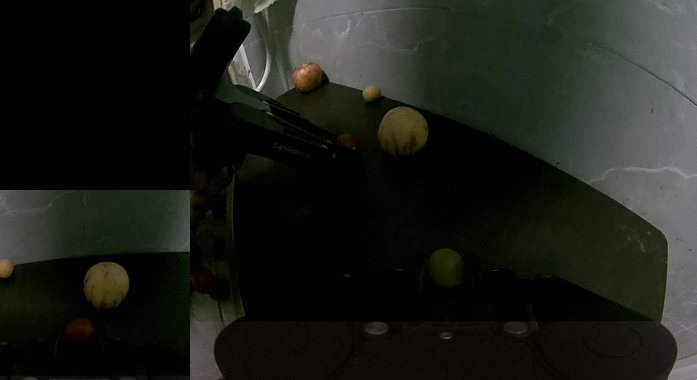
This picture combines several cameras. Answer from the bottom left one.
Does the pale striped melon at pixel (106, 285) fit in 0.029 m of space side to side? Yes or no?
No.

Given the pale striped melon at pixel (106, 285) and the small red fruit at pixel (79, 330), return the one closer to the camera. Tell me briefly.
The small red fruit, I think.

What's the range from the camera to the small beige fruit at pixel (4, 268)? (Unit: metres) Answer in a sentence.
The depth is 0.207 m.

